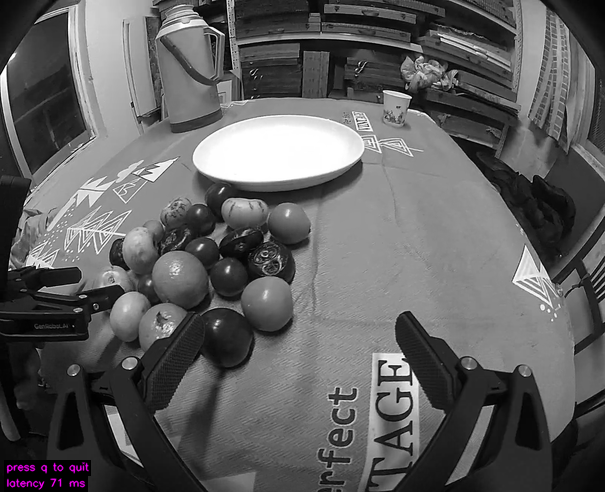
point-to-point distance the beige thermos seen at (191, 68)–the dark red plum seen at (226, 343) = 23 inches
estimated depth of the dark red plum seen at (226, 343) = 5 inches
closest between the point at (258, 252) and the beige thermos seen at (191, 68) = the point at (258, 252)
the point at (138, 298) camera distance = 6 inches
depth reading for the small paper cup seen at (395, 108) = 17 inches
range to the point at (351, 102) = 25 inches
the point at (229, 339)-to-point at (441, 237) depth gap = 4 inches
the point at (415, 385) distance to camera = 5 inches
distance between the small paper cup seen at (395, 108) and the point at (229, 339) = 22 inches
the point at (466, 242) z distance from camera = 9 inches
